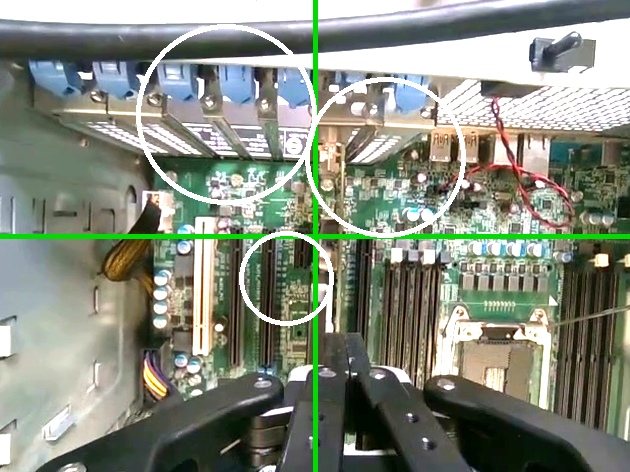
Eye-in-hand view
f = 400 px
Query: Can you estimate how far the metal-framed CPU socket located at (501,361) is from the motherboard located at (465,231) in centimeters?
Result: 9.3 centimeters
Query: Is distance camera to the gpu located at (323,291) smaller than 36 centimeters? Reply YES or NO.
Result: YES
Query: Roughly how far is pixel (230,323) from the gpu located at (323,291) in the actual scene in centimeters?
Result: 8.6 centimeters
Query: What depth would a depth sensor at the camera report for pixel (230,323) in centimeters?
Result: 25.5 centimeters
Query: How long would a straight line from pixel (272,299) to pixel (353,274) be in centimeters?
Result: 5.6 centimeters
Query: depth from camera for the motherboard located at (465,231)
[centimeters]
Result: 26.8 centimeters
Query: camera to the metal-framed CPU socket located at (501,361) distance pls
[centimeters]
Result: 27.1 centimeters
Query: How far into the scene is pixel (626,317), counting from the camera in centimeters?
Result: 27.7 centimeters
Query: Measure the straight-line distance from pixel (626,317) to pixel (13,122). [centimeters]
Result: 36.3 centimeters
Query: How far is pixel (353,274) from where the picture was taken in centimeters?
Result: 26.5 centimeters
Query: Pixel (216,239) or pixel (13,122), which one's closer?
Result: pixel (13,122)
